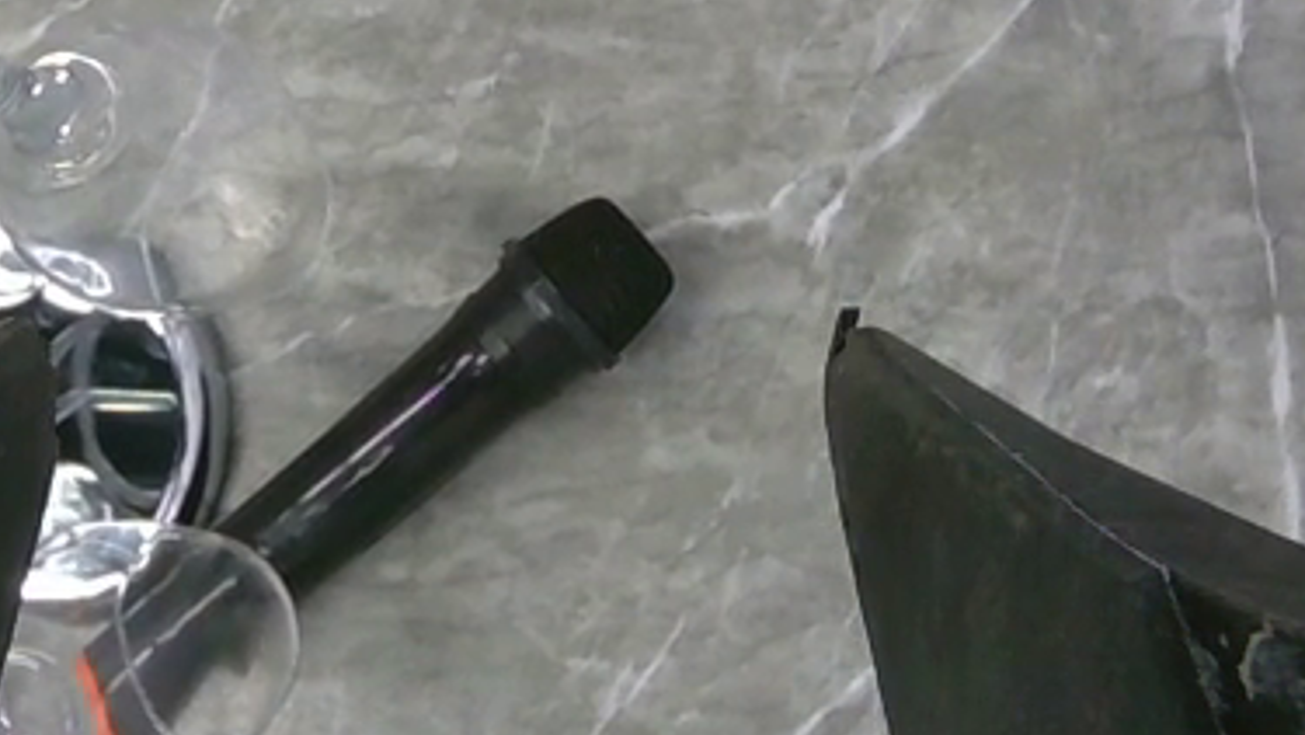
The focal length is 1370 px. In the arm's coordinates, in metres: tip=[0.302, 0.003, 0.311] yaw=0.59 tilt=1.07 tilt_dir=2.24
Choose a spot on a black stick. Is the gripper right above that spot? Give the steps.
Black stick: pixel (426, 419)
Spot straight below the gripper: (605, 418)
Offset right in the picture ≈ -0.052 m
Offset up in the picture ≈ -0.002 m
Picture right, in the arm's axes = (cos(yaw), sin(yaw)) = (cos(0.59), sin(0.59)) = (0.831, 0.556)
Picture up, in the arm's axes = (-sin(yaw), cos(yaw)) = (-0.556, 0.831)
Move = offset right × picture right + offset up × picture up = -0.052 × (0.831, 0.556) + (-0.002) × (-0.556, 0.831) = (-0.042, -0.031) m
New position = tip + move = (0.302, 0.003) + (-0.042, -0.031) = (0.260, -0.028) m
Distance to move = √((-0.042)² + (-0.031)²) = 0.052 m
Lined up (within 0.02 m)? 0.052 ≥ 0.02, so no
